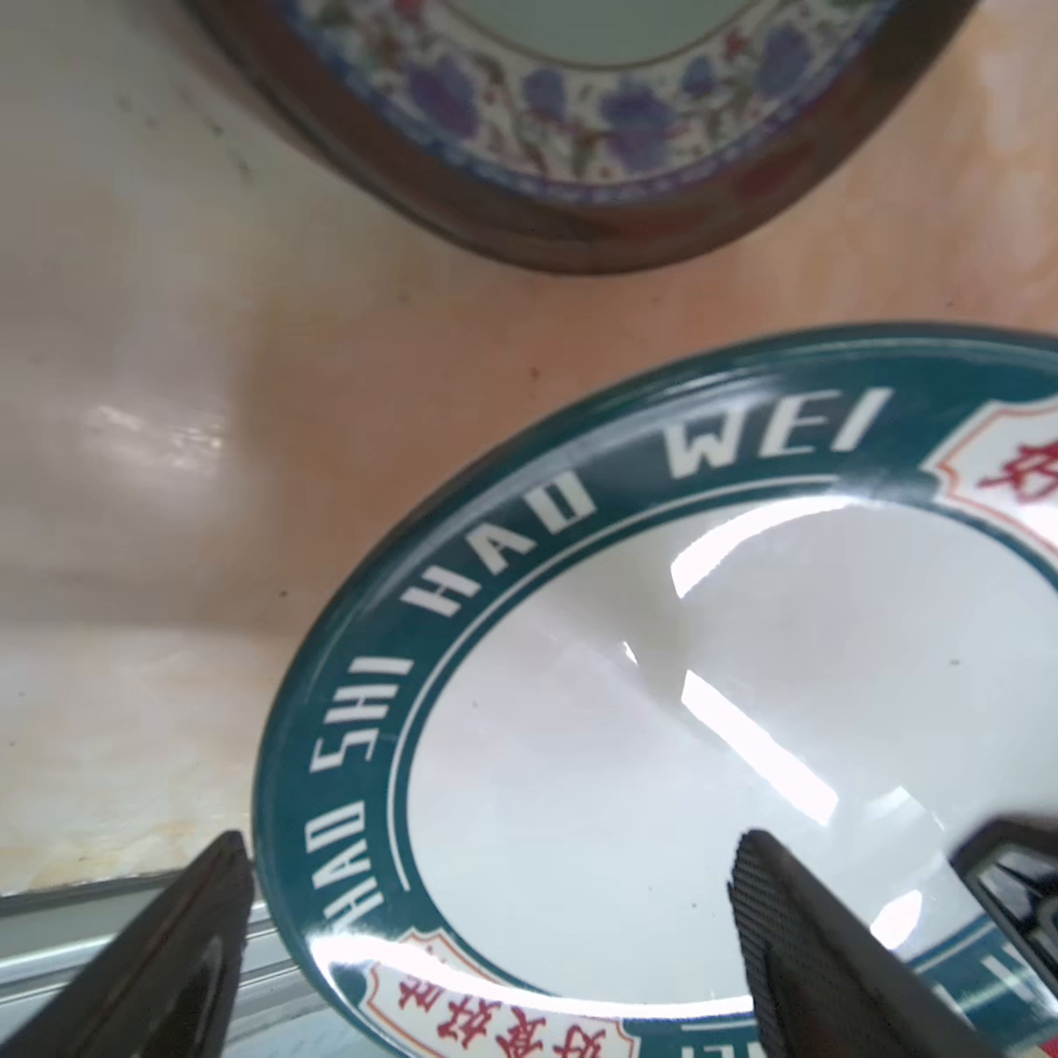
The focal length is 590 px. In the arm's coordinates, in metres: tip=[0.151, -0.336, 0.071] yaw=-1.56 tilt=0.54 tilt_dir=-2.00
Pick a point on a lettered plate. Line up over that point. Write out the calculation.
Lettered plate: pixel (868, 589)
Spot straight below the gripper: (447, 775)
Error right in the image ~ 0.066 m
Error up in the image ~ 0.030 m
Image right, in the arm's axes = (cos(yaw), sin(yaw)) = (cos(-1.56), sin(-1.56)) = (0.011, -1.000)
Image up, in the arm's axes = (-sin(yaw), cos(yaw)) = (1.000, 0.011)
Move = error right * image right + error up * image up = 0.066 * (0.011, -1.000) + 0.030 * (1.000, 0.011) = (0.031, -0.066) m
Goal = tip + move = (0.151, -0.336) + (0.031, -0.066) = (0.182, -0.402) m
Length of the move = sqrt(0.031**2 + (-0.066)**2) = 0.073 m
Lined up before moving (within 0.02 m)? 0.073 >= 0.02, so no
